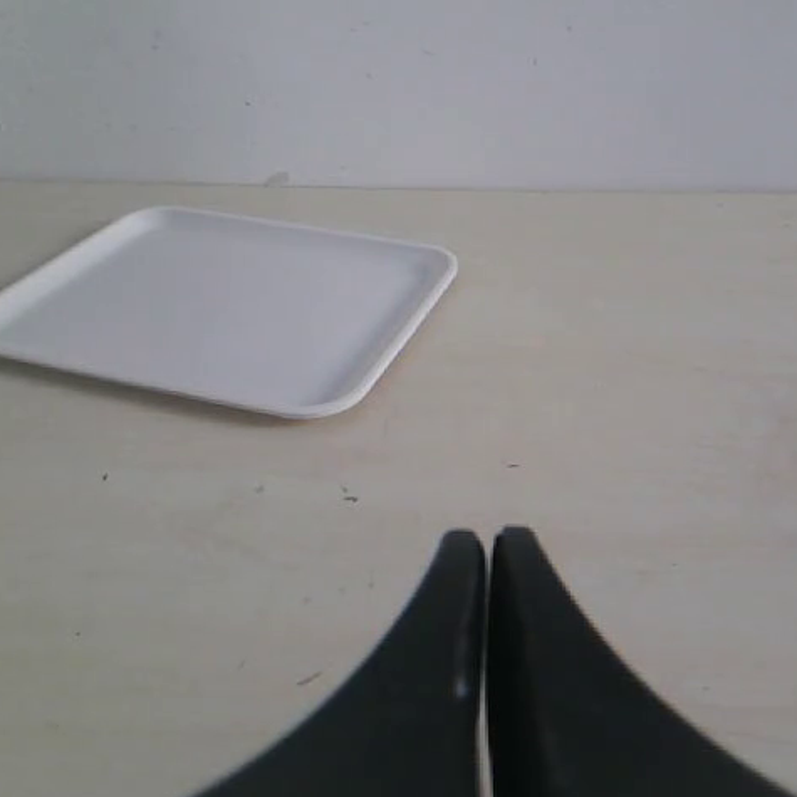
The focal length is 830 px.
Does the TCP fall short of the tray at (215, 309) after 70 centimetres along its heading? No.
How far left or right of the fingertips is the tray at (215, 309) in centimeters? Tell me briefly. Approximately 17.0 centimetres left.
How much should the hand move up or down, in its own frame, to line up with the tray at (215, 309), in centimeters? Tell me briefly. The gripper should go 7.5 centimetres down.
